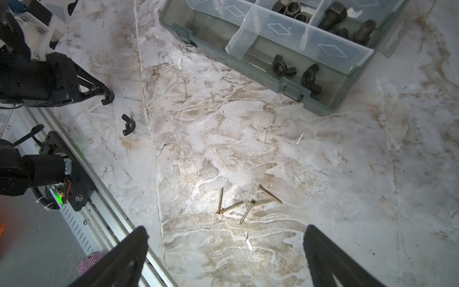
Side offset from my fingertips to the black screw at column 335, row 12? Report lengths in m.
Right 0.144 meters.
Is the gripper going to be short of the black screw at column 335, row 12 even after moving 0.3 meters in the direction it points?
No.
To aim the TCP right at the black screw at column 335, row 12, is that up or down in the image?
Up.
